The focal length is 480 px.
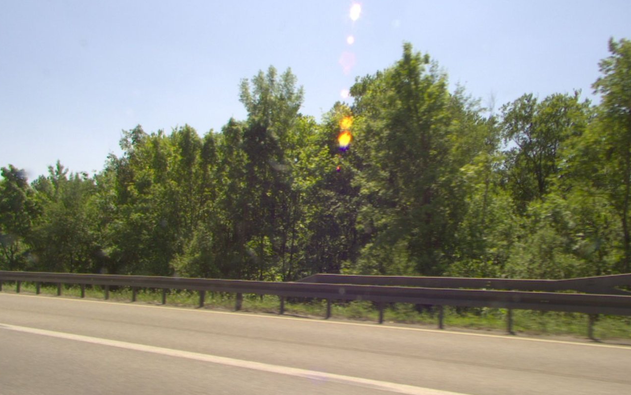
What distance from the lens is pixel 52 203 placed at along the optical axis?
28452 millimetres

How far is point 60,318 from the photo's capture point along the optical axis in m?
10.3

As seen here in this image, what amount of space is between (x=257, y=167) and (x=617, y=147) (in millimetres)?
14534

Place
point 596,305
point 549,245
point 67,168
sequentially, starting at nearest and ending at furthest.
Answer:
point 596,305, point 549,245, point 67,168

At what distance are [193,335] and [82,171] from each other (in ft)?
75.4

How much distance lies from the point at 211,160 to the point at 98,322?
15963mm

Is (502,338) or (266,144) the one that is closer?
(502,338)

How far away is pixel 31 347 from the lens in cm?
731

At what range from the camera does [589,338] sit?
8.47 meters

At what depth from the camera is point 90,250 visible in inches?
1125

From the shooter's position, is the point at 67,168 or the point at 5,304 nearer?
the point at 5,304

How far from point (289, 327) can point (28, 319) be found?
18.7ft

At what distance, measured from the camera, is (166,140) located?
101 feet

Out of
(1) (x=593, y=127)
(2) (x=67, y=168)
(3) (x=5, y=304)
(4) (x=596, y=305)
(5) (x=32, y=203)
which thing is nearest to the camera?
(4) (x=596, y=305)

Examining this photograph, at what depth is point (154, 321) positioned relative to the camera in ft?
32.8

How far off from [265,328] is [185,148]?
1792cm

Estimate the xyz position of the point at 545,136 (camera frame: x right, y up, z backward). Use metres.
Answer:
(17.70, 4.44, -37.40)

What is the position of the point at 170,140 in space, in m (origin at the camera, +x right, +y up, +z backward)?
(-9.14, 3.40, -31.16)

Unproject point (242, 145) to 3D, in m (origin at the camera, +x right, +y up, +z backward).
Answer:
(-3.30, 2.26, -22.36)

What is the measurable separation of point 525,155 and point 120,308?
122 ft

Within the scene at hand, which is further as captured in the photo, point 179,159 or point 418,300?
point 179,159

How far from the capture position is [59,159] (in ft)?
95.6

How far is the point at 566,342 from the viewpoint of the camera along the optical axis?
7.50 metres
